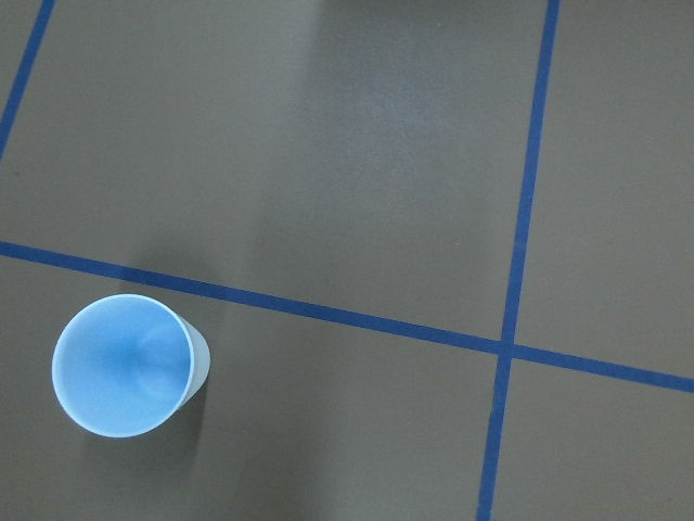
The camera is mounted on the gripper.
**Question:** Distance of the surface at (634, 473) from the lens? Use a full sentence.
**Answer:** From the lens, the surface at (634, 473) is about 351 millimetres away.

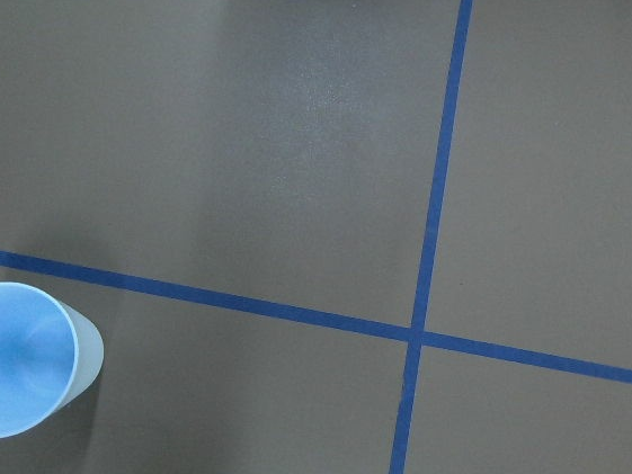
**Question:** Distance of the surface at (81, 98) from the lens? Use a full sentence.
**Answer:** From the lens, the surface at (81, 98) is about 375 millimetres away.

